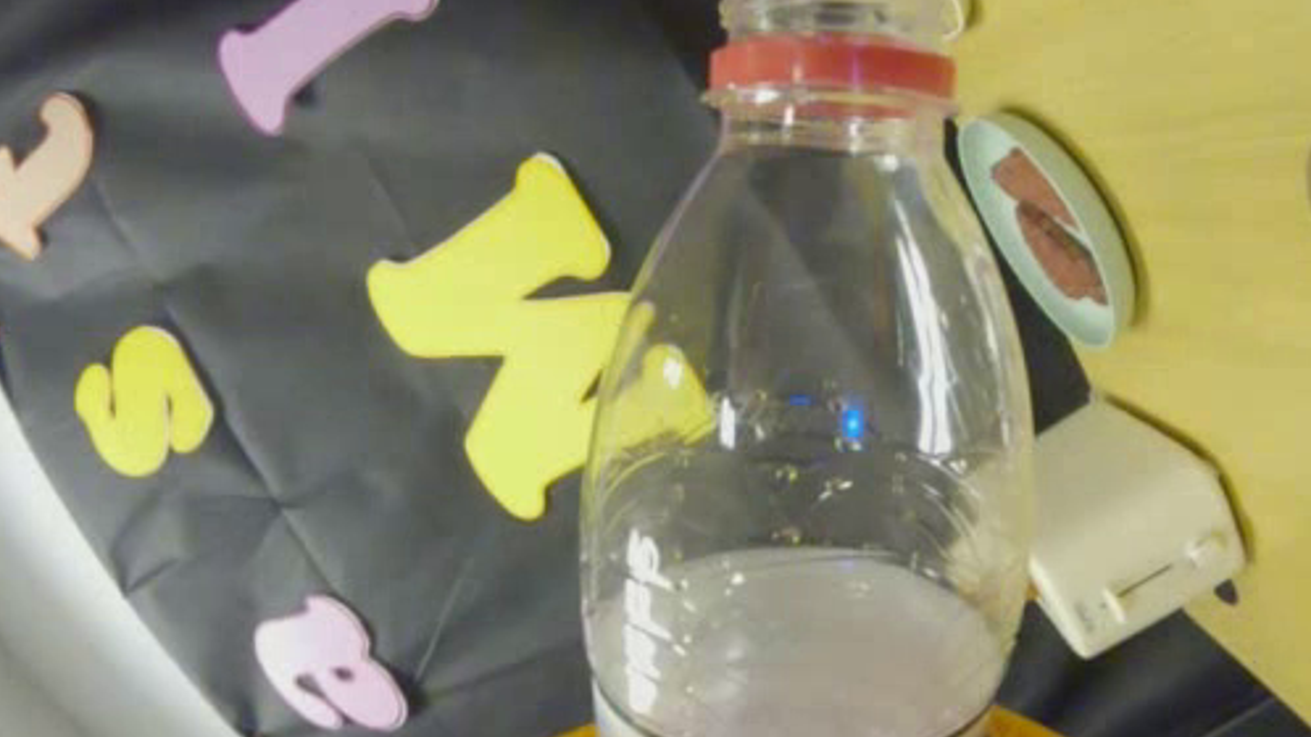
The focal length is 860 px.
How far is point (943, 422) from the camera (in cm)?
9.2
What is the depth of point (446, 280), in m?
0.81
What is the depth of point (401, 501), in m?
0.89
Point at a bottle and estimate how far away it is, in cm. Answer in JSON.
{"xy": [812, 396], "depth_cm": 9.0}
